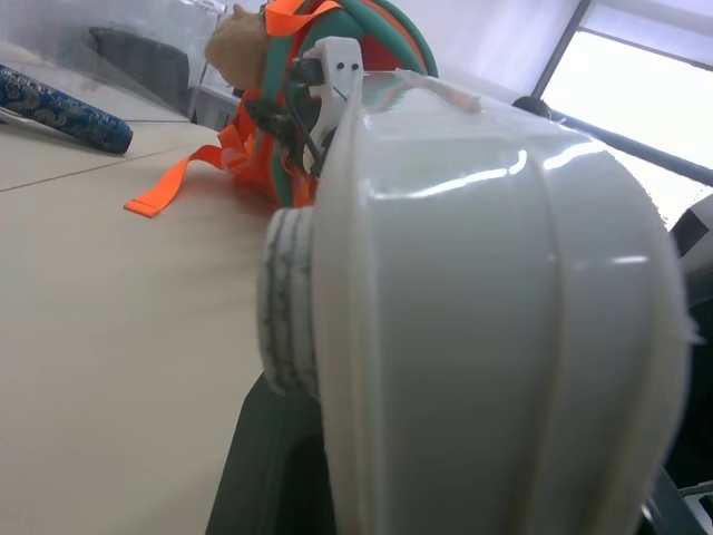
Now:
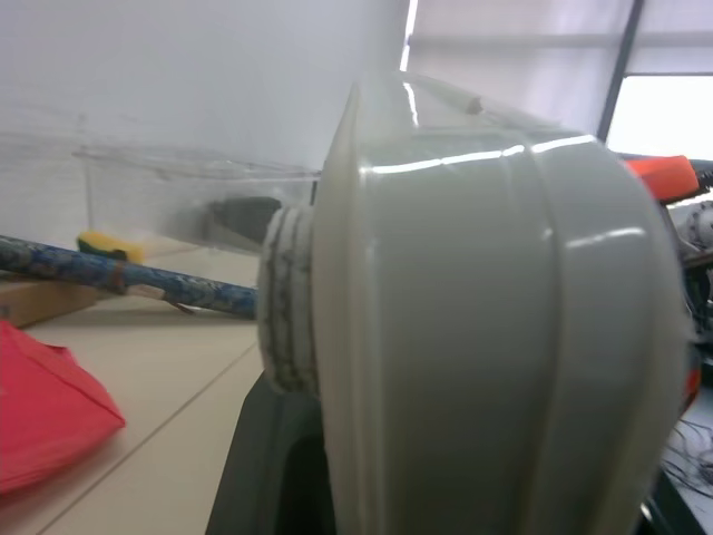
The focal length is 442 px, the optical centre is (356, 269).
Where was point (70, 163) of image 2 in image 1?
out of view
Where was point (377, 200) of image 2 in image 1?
moved
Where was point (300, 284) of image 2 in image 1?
moved
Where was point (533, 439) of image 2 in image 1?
on the gripper
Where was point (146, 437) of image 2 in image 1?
out of view
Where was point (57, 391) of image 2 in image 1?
out of view
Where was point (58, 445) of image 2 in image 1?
out of view
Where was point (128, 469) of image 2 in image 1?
out of view
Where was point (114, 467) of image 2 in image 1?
out of view
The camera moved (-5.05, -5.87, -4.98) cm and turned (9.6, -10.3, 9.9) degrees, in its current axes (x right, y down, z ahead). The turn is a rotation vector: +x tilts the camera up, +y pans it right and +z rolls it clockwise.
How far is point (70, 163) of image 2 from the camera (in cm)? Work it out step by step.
Same point in image 1: out of view, so can't triangulate
Depth: about 61.4 cm
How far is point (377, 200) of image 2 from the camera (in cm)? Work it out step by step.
Same point in image 1: it moved, so can't triangulate
Depth: about 5.3 cm
